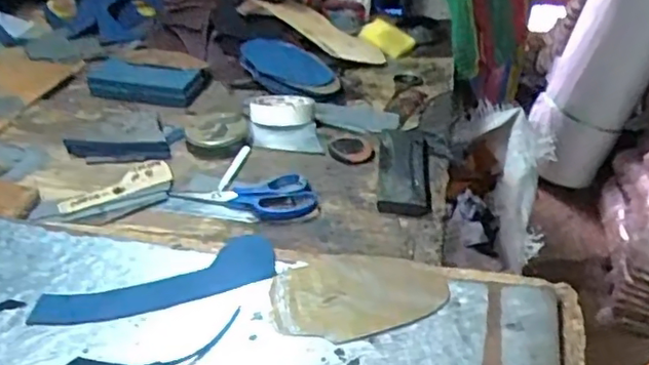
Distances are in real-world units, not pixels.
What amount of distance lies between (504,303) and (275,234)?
9.34 inches

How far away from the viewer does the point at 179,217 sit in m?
0.654

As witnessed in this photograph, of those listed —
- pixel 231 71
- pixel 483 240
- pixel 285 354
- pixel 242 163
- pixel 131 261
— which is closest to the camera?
pixel 285 354

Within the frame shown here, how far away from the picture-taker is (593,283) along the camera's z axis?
180.3cm

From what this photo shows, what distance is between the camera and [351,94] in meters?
0.924

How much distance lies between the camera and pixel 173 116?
32.37 inches

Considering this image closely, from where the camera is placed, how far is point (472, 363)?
17.92 inches

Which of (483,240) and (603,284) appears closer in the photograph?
(483,240)

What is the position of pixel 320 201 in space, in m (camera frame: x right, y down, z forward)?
(-0.004, 0.020, 0.668)

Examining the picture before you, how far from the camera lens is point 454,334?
0.477 meters

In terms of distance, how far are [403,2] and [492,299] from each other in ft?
2.806

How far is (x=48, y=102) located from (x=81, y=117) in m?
0.078

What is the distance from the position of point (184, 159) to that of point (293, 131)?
0.144m

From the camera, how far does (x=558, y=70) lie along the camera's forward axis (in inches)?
82.81

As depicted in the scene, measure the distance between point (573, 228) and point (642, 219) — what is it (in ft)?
0.646

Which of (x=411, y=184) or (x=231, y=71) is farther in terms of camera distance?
(x=231, y=71)

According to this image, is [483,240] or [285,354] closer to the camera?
[285,354]

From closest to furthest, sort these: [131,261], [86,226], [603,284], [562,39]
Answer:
[131,261] < [86,226] < [603,284] < [562,39]

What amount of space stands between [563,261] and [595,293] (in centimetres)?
12.6

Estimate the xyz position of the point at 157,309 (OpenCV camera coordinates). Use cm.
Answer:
(-13.8, 10.5, 51.9)

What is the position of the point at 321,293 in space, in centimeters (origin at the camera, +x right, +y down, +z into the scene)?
(-0.2, 9.3, 52.1)

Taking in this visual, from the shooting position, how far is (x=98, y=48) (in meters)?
0.985

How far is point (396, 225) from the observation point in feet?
2.107
